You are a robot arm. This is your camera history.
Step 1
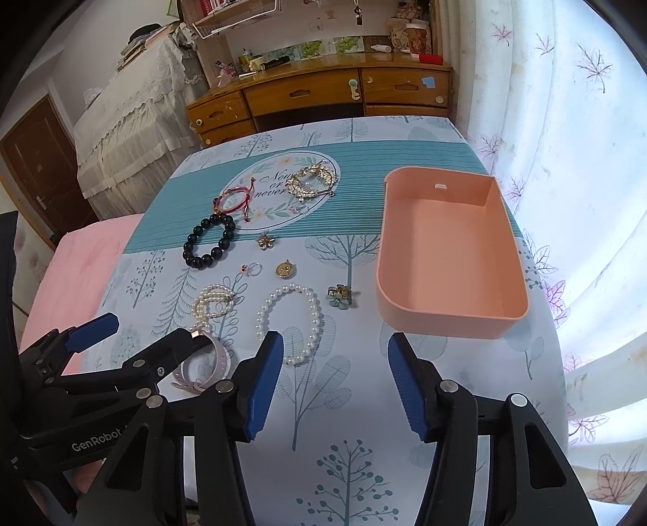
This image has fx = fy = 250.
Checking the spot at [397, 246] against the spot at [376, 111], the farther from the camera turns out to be the spot at [376, 111].
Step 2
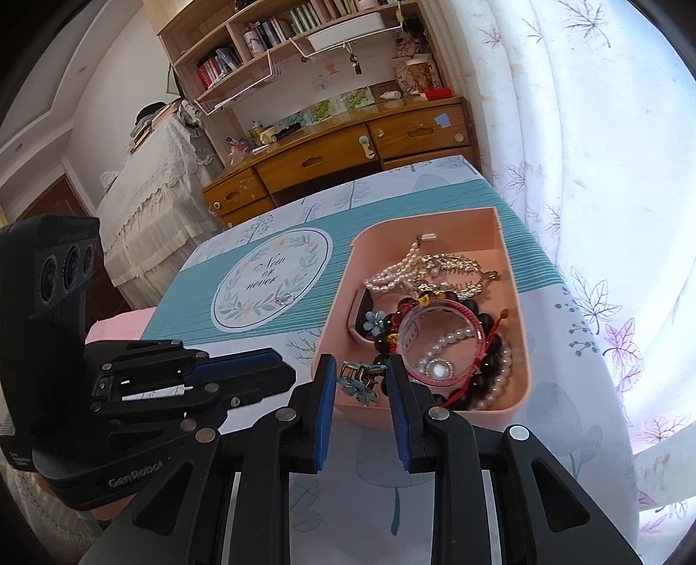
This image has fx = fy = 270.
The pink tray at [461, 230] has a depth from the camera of 23.1cm.
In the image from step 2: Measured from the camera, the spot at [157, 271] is 136.1cm away.
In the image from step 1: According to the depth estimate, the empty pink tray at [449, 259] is 23.3cm from the camera.
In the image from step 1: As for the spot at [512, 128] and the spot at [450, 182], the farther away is the spot at [512, 128].
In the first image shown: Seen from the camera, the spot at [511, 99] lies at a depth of 29.9cm.
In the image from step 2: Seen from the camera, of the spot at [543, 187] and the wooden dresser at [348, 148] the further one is the wooden dresser at [348, 148].
